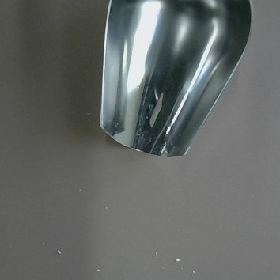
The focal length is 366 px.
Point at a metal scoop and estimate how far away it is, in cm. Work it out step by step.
Position in the image: (174, 68)
Edges: (102, 62), (235, 69)
Size in the image = sqrt((235 - 102)^2 + (69 - 62)^2) = 133 px
Real size: about 9.4 cm
Distance = focal length * real size / size in the image = 366 * 9.4 / 133 = 25.9 cm
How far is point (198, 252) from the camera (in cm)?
31.5
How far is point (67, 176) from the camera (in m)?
0.306
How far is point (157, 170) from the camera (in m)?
0.304
